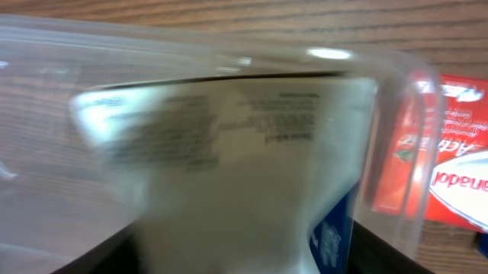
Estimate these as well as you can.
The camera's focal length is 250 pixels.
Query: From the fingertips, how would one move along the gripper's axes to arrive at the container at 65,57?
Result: For the jaws to reach the container at 65,57, they need to travel 144 millimetres left, 47 millimetres up and 134 millimetres forward.
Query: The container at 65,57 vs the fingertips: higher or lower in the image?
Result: In the image, the container at 65,57 appears higher than the fingertips.
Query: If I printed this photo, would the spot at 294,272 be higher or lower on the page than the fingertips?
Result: The spot at 294,272 is lower in the photo.
